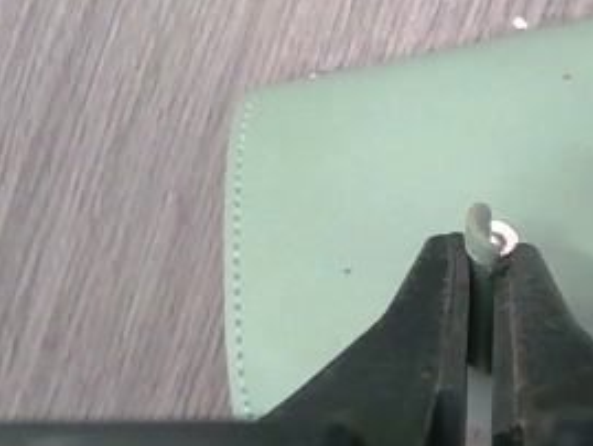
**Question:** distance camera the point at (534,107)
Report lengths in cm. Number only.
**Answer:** 17.3

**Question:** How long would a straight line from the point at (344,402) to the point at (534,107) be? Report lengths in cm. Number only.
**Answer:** 10.2

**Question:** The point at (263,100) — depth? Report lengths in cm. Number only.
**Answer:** 20.4

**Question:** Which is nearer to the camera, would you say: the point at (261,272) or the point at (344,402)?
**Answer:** point at (344,402)

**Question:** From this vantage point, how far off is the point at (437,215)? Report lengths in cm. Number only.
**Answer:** 17.2

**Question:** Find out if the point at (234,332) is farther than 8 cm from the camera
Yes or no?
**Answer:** yes

